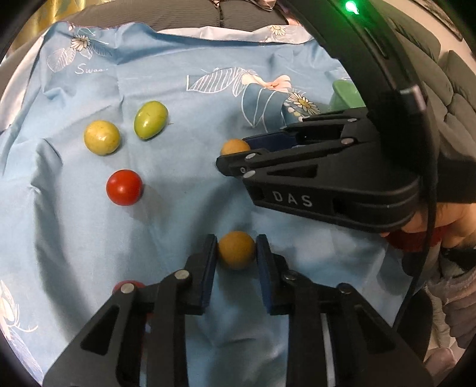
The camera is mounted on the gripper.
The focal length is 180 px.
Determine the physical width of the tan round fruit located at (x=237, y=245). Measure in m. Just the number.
0.023
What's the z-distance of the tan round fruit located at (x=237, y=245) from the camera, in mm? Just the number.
107
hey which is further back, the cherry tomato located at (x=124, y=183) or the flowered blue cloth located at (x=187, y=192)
flowered blue cloth
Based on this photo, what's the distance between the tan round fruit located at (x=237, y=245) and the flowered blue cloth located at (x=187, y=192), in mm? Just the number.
64
